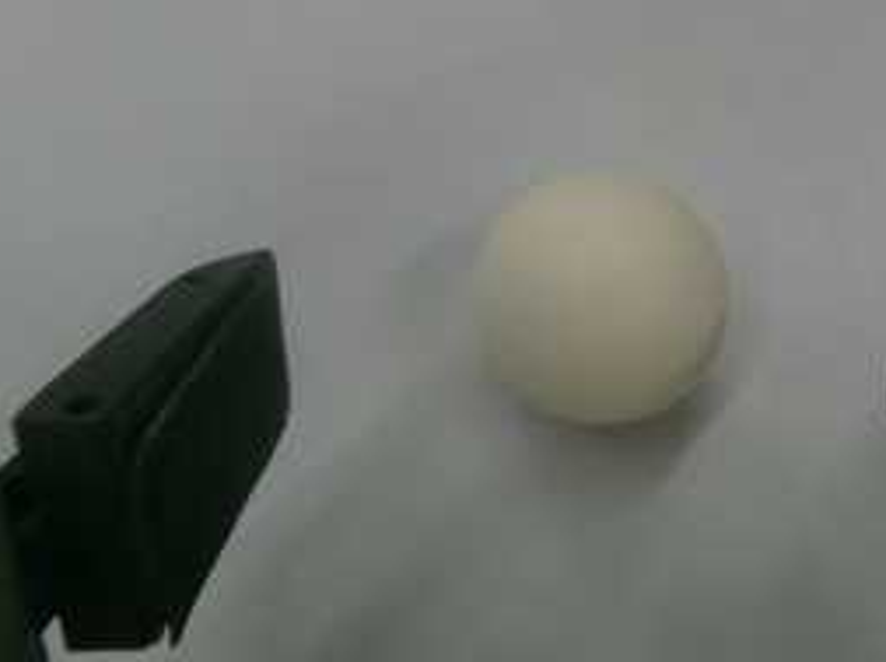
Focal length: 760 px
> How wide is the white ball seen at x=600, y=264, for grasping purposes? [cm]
~3.7 cm
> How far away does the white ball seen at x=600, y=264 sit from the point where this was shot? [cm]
~10.7 cm
